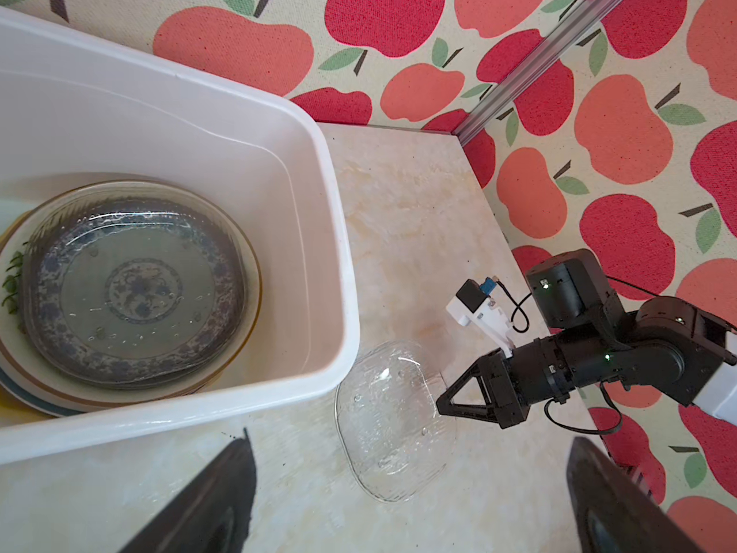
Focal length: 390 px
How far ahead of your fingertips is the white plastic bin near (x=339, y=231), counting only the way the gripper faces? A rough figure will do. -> 215 mm
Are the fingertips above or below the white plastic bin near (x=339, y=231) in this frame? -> Below
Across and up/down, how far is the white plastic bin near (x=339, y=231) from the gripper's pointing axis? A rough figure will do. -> Left: 53 mm, then down: 48 mm
